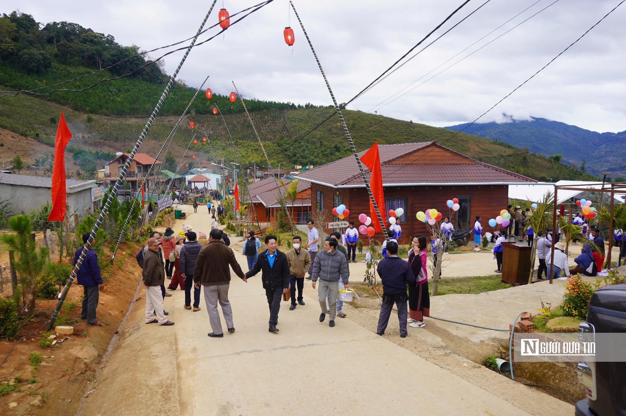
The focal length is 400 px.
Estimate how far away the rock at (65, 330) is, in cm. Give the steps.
Edge pixels: (54, 329), (73, 330)
Actual size ≈ 30.7 cm
Size in the image = sqrt((73 - 54)^2 + (330 - 329)^2) = 19 px
Distance from the camera = focal length * actual size / size in the image = 400 * 30.7 / 19 = 646.3 cm
